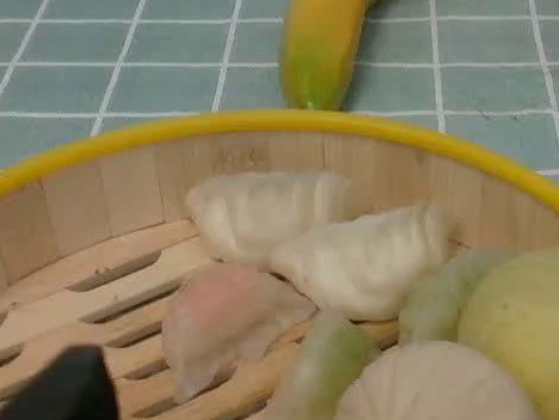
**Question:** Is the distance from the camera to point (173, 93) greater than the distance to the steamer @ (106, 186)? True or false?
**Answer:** true

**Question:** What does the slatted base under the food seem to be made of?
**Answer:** Wood or bamboo

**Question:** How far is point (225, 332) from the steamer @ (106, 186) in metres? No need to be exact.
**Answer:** 0.07 meters

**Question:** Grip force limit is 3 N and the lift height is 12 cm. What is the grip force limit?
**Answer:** 3 N

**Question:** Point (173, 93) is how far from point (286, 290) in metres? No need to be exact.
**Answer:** 0.15 meters

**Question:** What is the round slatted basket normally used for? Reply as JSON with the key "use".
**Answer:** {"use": "steaming food"}

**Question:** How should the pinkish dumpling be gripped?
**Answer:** Gently, without squeezing it

